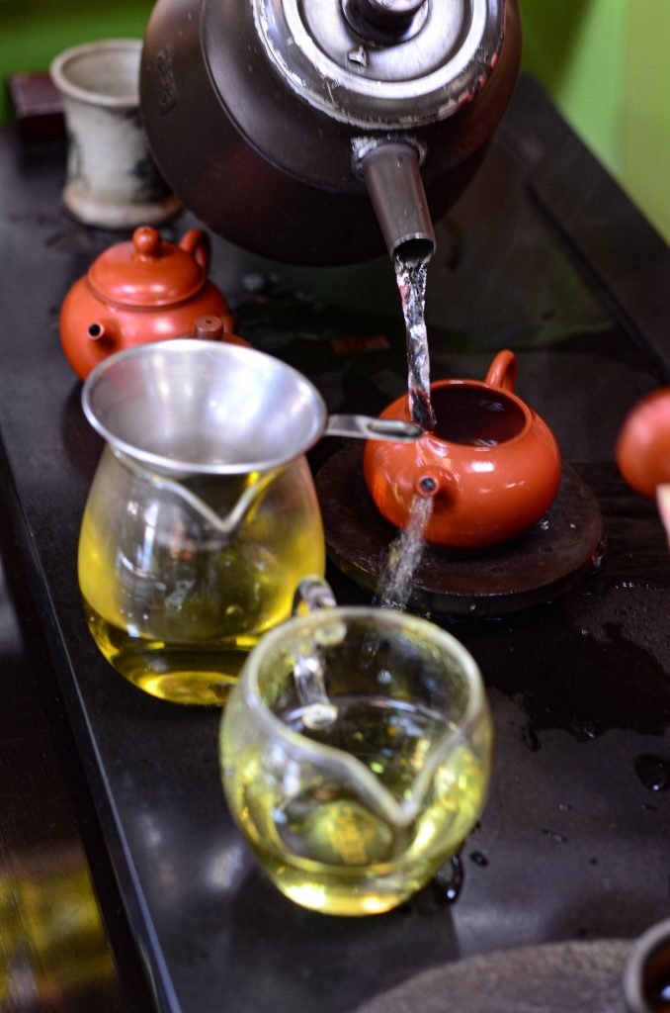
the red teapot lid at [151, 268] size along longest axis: 5.4 centimetres
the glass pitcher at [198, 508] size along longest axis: 11.9 centimetres
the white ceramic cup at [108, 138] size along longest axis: 9.8 centimetres
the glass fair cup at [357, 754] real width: 8.5 centimetres
